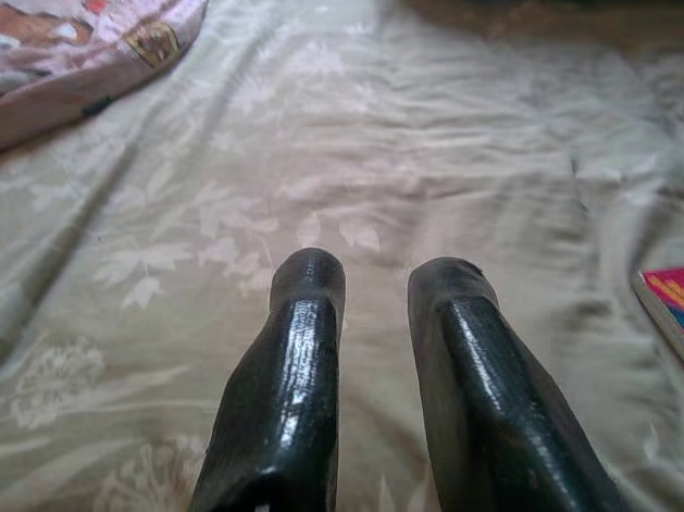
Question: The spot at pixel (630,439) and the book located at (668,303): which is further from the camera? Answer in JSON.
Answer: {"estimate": "book located at (668,303)"}

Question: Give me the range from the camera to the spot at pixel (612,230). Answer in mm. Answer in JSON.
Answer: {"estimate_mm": 354}

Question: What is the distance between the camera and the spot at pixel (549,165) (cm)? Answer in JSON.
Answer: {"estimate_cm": 40.9}

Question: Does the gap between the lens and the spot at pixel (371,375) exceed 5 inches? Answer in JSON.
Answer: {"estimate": true}

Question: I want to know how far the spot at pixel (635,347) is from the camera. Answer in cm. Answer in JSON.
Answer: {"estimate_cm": 29.1}

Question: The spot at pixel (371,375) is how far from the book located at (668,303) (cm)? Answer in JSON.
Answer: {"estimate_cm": 21.2}

